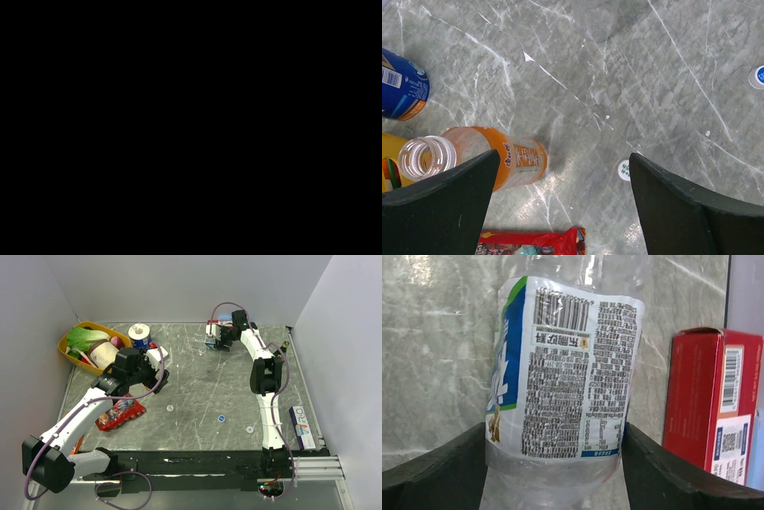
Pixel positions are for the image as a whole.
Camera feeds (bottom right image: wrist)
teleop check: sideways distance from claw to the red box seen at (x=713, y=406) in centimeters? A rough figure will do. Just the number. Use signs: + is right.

10

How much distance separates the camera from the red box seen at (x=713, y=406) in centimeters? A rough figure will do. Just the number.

19

